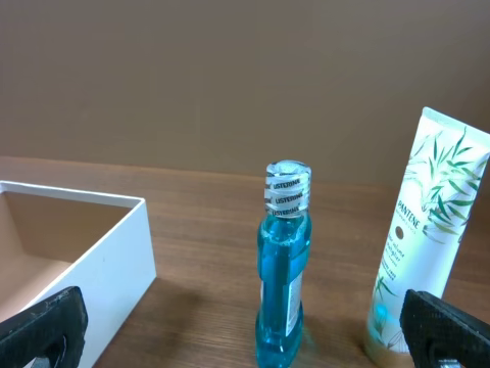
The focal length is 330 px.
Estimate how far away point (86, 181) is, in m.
0.610
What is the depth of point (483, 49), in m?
0.480
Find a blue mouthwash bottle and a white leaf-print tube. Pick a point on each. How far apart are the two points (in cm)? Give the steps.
Blue mouthwash bottle: at (281, 268), depth ≈ 22.3 cm
White leaf-print tube: at (431, 230), depth ≈ 21.1 cm
Gap in the image plane ≈ 9.9 cm
Depth gap = 22.3 − 21.1 = 1.2 cm
Straight-line distance = √(gap in the image plane² + depth gap²) = √(9.9² + 1.2²) = 10.0 cm
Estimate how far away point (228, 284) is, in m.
0.370
